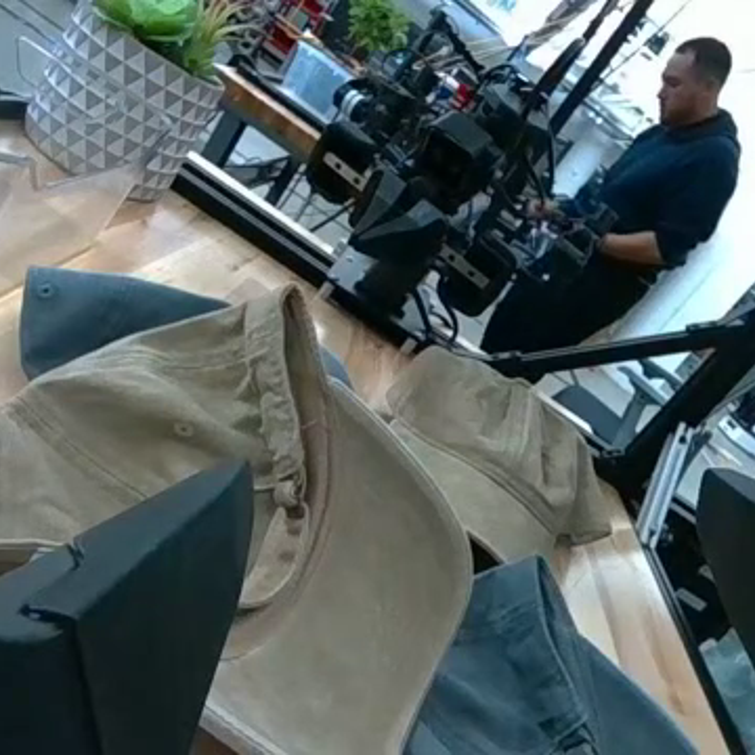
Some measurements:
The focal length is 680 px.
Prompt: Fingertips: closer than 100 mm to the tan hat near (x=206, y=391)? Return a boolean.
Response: false

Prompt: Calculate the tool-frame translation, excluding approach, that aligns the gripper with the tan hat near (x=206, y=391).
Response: left: 121 mm and down: 59 mm

